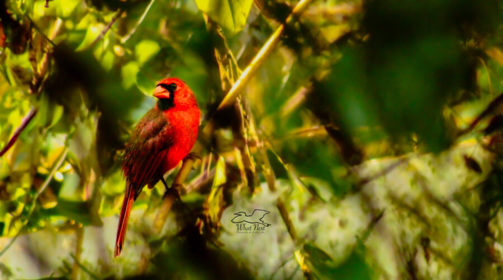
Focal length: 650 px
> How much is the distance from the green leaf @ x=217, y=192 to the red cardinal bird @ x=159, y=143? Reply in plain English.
approx 8.3cm
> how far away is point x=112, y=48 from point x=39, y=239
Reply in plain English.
roughly 23.6cm
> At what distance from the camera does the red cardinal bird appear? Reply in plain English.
I'd say 70.7cm.
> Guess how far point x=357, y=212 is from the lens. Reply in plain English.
Approximately 71.8cm.
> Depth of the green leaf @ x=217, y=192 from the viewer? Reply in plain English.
Roughly 71.8cm.
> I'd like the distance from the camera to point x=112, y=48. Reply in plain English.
About 75.3cm.
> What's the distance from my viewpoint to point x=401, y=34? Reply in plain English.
About 72.6cm from the camera.
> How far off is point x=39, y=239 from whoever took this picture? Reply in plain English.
Maybe 74.6cm.
